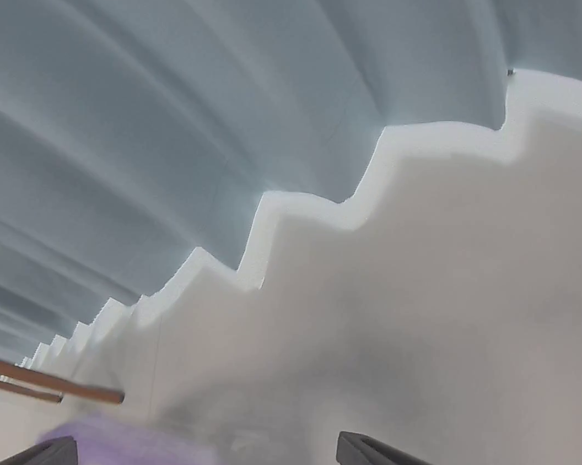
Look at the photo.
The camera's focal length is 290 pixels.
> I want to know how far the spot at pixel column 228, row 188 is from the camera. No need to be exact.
41 centimetres
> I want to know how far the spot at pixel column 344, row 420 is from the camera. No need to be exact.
24 centimetres
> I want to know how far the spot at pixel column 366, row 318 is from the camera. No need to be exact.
30 centimetres
